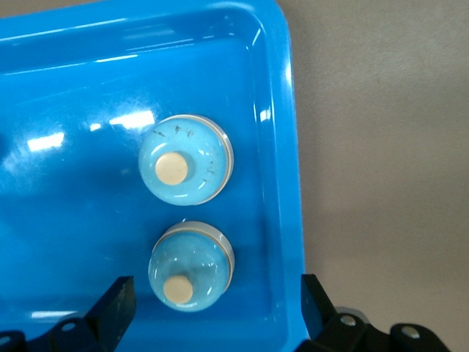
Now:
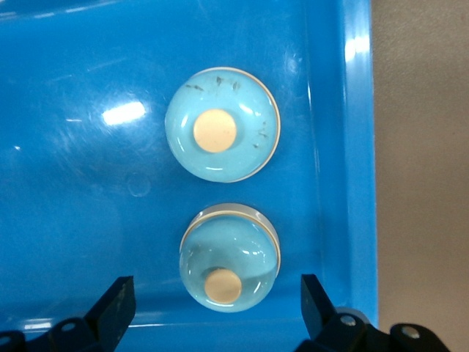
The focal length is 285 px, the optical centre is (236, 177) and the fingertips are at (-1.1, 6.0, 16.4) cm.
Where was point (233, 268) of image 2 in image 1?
[187, 275]
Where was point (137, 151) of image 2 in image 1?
[120, 175]
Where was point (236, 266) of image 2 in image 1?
[189, 273]
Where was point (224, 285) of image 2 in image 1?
[179, 288]
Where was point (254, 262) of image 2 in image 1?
[205, 269]
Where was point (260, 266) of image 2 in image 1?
[210, 274]
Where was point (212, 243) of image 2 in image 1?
[172, 254]
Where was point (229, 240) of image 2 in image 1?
[185, 252]
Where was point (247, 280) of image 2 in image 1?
[199, 284]
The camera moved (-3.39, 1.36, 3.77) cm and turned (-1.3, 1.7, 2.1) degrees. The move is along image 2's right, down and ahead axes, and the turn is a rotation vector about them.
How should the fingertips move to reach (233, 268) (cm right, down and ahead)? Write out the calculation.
Same point in image 1: (187, 275)
Lens distortion: small
With the camera's turn undone = (187, 275) rotated by (1.3, -1.7, -2.1) degrees = (182, 270)
Disparity in x = 182 - 233 = -51 px
Pixels from centre = 182 - 236 = -54 px
Depth = (focal length * move right - pixels from centre * move ahead) / disparity = (285 * (-3.39) - (-54) * 3.77) / (-51) = (-966.15 - (-203.58)) / (-51) = -762.57 / (-51) = 15.0 cm
Right of the camera = (x - centre x) * depth / focal length = (233 - 236) * 15.0 / 285 = -0.2 cm
Down from the camera = (y - centre y) * depth / focal length = (268 - 177) * 15.0 / 285 = 4.8 cm
Offset = (right, down, depth) - fingertips = (-0.2, 4.8, 15.0) - (-1.1, 6.0, 16.4) = (0.9, -1.2, -1.4) cm
Between the fingers? maybe
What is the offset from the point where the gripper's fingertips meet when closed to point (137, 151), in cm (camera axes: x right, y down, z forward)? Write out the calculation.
Same point in image 1: (120, 175)
Lens distortion: small
With the camera's turn undone = (120, 175) rotated by (1.3, -1.7, -2.1) degrees = (110, 173)
Disparity in x = 110 - 137 = -27 px
Pixels from centre = 110 - 236 = -126 px
Depth = (focal length * move right - pixels from centre * move ahead) / disparity = (285 * (-3.39) - (-126) * 3.77) / (-27) = (-966.15 - (-475.02)) / (-27) = -491.13 / (-27) = 18.2 cm
Right of the camera = (x - centre x) * depth / focal length = (137 - 236) * 18.2 / 285 = -6.3 cm
Down from the camera = (y - centre y) * depth / focal length = (151 - 177) * 18.2 / 285 = -1.7 cm
Offset = (right, down, depth) - fingertips = (-6.3, -1.7, 18.2) - (-1.1, 6.0, 16.4) = (-5.2, -7.7, 1.8) cm
Between the fingers? no
